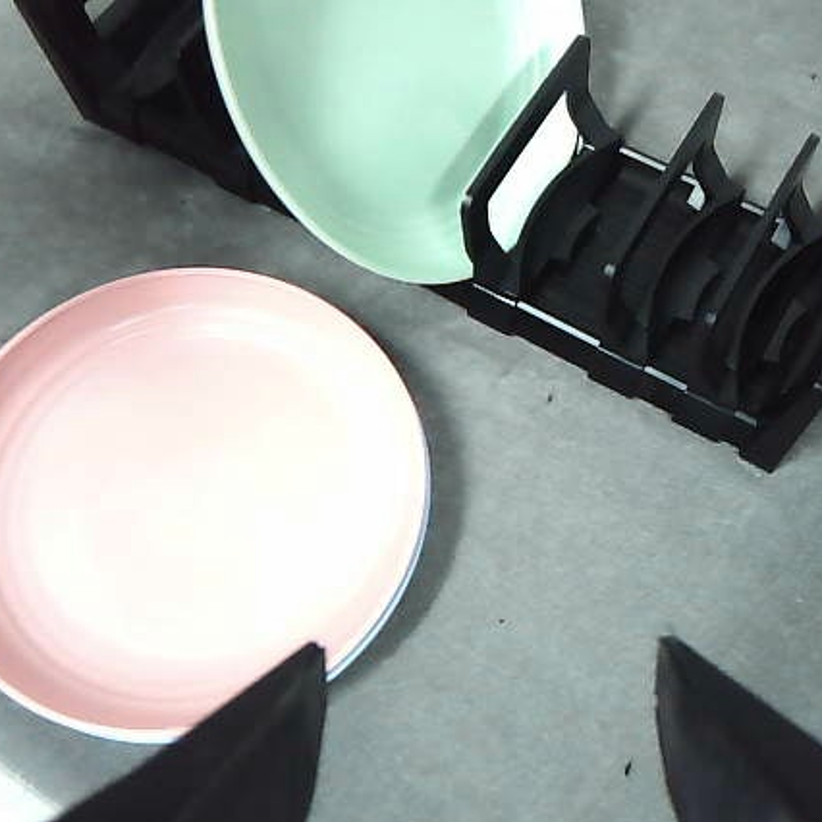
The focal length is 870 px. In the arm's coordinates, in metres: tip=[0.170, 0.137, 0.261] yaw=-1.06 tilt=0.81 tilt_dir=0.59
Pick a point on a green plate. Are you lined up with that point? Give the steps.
Green plate: at (384, 116)
Going straight down, the gripper lands at: (530, 797)
Offset right in the image: about -0.059 m
Offset up in the image: about 0.276 m
Image right, in the arm's axes = (cos(yaw), sin(yaw)) = (cos(-1.06), sin(-1.06)) = (0.489, -0.872)
Image up, in the arm's axes = (-sin(yaw), cos(yaw)) = (0.872, 0.489)
Move = offset right * image right + offset up * image up = -0.059 * (0.489, -0.872) + 0.276 * (0.872, 0.489) = (0.212, 0.186) m
New position = tip + move = (0.170, 0.137) + (0.212, 0.186) = (0.382, 0.323) m
Length of the move = sqrt(0.212^2 + 0.186^2) = 0.282 m
Lined up (within 0.02 m)? 0.282 >= 0.02, so no
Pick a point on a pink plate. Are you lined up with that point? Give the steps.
Pink plate: at (172, 493)
Going straight down, the gripper lands at: (530, 797)
Offset right in the image: about -0.155 m
Offset up in the image: about 0.124 m
Image right, in the arm's axes = (cos(yaw), sin(yaw)) = (cos(-1.06), sin(-1.06)) = (0.489, -0.872)
Image up, in the arm's axes = (-sin(yaw), cos(yaw)) = (0.872, 0.489)
Move = offset right * image right + offset up * image up = -0.155 * (0.489, -0.872) + 0.124 * (0.872, 0.489) = (0.032, 0.196) m
New position = tip + move = (0.170, 0.137) + (0.032, 0.196) = (0.202, 0.333) m
Length of the move = sqrt(0.032^2 + 0.196^2) = 0.199 m
Lined up (within 0.02 m)? 0.199 >= 0.02, so no
